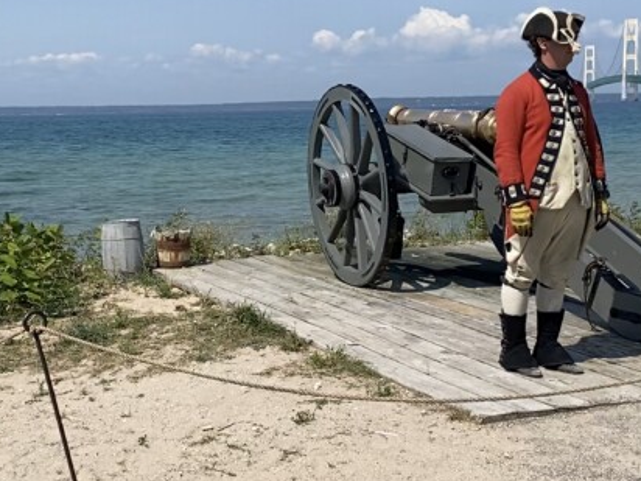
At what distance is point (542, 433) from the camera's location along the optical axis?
461cm

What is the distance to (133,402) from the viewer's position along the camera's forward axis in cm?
520

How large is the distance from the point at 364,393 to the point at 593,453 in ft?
4.02

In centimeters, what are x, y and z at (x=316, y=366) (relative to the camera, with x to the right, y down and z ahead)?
(-2, 66, 570)

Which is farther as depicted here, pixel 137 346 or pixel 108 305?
pixel 108 305

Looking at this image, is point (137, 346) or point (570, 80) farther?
point (137, 346)

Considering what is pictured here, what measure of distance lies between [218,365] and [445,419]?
4.95ft

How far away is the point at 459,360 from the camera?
5.69 metres

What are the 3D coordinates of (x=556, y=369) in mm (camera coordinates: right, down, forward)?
(1156, 638, 5449)

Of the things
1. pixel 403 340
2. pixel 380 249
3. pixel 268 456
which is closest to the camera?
pixel 268 456

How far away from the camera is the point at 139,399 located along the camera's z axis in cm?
524

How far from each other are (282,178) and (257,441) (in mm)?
22531

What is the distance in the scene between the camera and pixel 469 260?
29.4 feet

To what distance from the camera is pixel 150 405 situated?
5.14 metres

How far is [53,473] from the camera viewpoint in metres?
4.25

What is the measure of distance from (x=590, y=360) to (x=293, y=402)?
161 cm

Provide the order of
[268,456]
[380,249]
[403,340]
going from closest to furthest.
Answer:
[268,456]
[403,340]
[380,249]

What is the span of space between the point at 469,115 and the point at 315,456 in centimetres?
351

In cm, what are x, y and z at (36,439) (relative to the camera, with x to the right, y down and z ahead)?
(-124, 88, 465)

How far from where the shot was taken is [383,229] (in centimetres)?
716

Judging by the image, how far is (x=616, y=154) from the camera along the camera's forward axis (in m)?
36.4

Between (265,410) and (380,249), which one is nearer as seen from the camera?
(265,410)

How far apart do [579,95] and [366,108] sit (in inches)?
87.0
